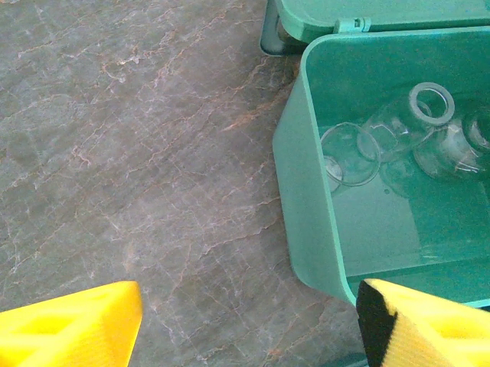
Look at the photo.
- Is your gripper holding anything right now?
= No, the yellow fingers are open with nothing held between them.
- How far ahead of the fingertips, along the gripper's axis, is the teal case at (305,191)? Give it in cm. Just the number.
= 10.0
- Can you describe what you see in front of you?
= I'm looking down at a dark, stone-patterned surface with pale and brownish veins. On the right is an open green container with clear glass-like vessels inside, and parts of other green items show at the top and bottom edges. My yellow gripper fingers are visible at the lower corners.
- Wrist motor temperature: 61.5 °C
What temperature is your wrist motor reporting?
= 61.5 °C
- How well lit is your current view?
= Fairly bright and evenly lit
